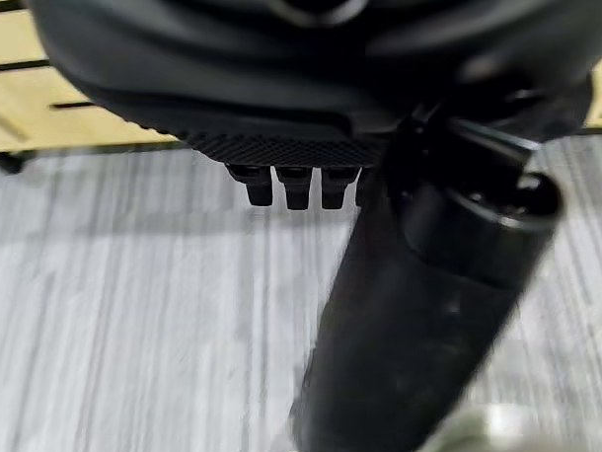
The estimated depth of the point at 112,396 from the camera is 56.9 centimeters.
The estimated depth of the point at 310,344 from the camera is 57.0 centimeters.
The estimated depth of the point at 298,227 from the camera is 65.9 centimeters.
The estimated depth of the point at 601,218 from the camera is 60.4 centimeters.
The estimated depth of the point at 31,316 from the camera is 64.3 centimeters.
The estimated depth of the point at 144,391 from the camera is 56.7 centimeters.
